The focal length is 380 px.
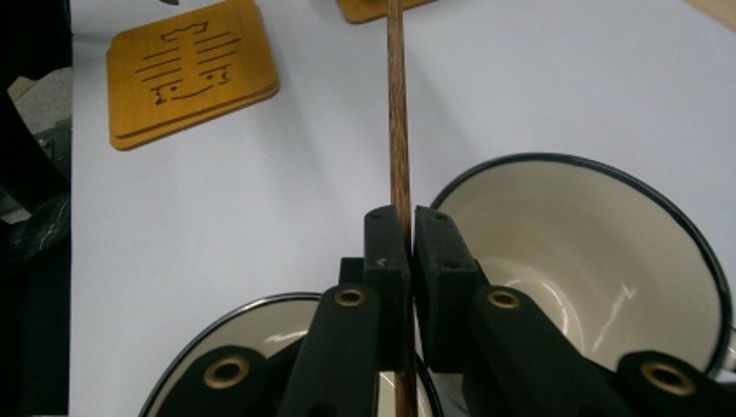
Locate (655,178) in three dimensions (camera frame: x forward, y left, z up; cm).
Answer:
(23.3, -17.9, 1.9)

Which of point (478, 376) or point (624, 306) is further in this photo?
point (624, 306)

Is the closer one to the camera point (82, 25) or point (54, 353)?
point (54, 353)

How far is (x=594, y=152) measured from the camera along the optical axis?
24.7 cm

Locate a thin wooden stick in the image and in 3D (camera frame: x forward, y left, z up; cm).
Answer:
(396, 131), at (12.2, -0.9, 2.5)

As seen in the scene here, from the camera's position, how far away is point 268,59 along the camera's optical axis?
318 millimetres

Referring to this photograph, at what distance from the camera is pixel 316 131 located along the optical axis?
283 millimetres

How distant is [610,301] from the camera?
0.154 meters

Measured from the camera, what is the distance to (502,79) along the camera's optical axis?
28.8 cm

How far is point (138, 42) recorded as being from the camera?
0.350 metres

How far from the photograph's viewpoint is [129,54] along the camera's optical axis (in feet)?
1.123

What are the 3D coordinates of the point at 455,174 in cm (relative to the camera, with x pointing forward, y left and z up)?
(25.0, -5.8, 2.2)

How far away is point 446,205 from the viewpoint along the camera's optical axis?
5.15 inches

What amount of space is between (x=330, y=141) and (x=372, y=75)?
0.073 m

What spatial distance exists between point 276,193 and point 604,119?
23.2 centimetres

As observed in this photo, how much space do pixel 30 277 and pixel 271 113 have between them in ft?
0.843

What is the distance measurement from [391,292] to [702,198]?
0.246 m

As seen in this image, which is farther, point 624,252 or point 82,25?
point 82,25
